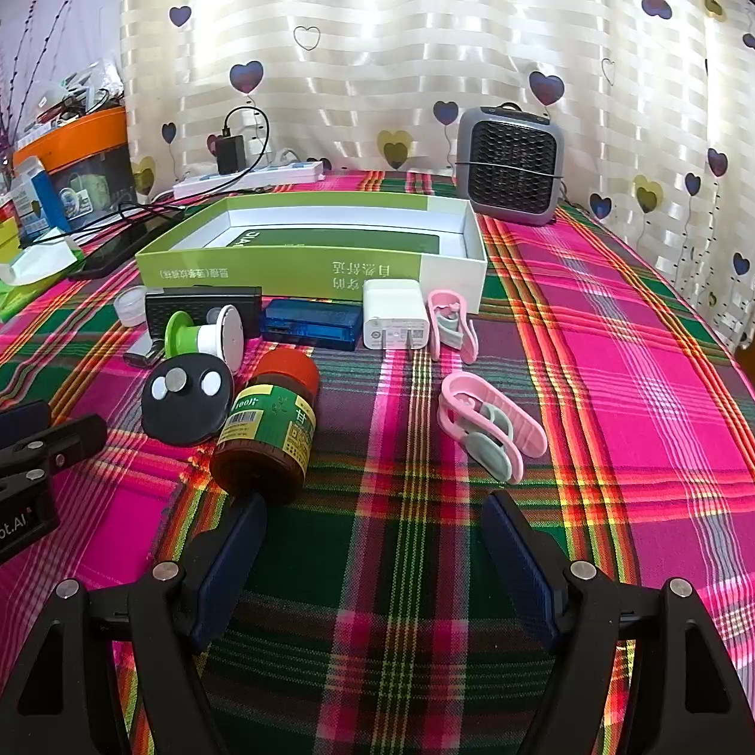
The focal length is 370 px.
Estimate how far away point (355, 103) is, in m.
0.468
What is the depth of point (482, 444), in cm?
13.0
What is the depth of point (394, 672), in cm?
8.4
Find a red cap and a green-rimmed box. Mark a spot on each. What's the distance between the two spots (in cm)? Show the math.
Red cap: at (291, 363), depth ≈ 13.6 cm
Green-rimmed box: at (321, 252), depth ≈ 19.7 cm
Gap in the image plane ≈ 7.0 cm
Depth gap = 19.7 − 13.6 = 6.1 cm
Distance = √(gap in the image plane² + depth gap²) = √(7.0² + 6.1²) = 9.3 cm
